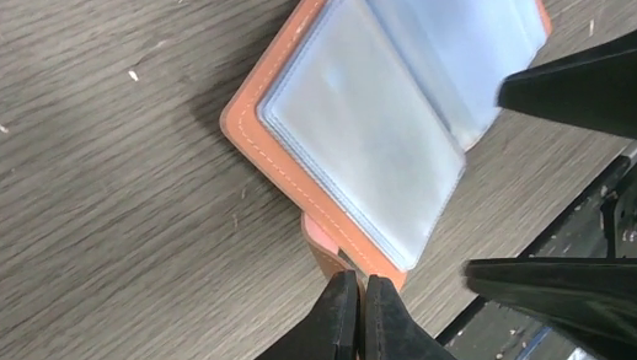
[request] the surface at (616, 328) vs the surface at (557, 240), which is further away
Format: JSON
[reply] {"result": "surface at (557, 240)"}
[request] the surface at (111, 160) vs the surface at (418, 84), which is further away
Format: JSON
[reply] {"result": "surface at (418, 84)"}
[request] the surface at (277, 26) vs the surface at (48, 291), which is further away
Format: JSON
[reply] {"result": "surface at (277, 26)"}
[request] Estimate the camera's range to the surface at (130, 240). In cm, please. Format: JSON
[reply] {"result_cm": 16.0}
